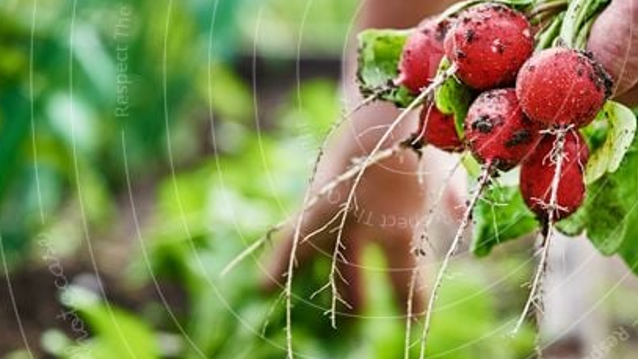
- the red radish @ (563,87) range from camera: 542 mm.
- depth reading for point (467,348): 805 mm.
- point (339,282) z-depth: 822 mm.
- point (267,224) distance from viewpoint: 860 mm.
